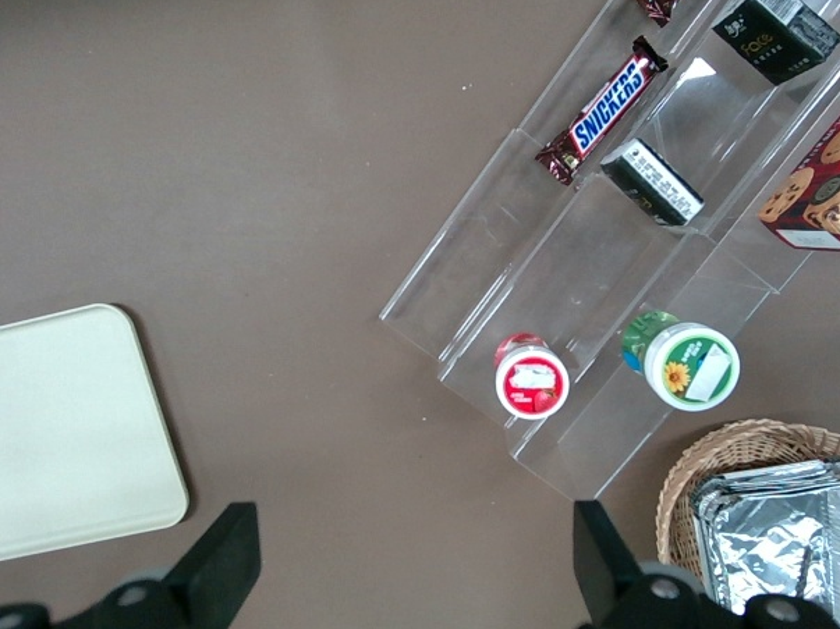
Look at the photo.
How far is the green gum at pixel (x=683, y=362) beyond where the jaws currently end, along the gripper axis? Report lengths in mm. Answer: Approximately 182 millimetres.
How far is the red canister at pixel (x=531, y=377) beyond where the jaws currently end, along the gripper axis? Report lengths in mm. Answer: Approximately 248 millimetres.
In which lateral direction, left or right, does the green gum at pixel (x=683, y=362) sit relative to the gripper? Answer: Right!
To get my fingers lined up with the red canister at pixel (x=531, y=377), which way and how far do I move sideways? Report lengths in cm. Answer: Roughly 6.8 centimetres to the right for the red canister at pixel (x=531, y=377).
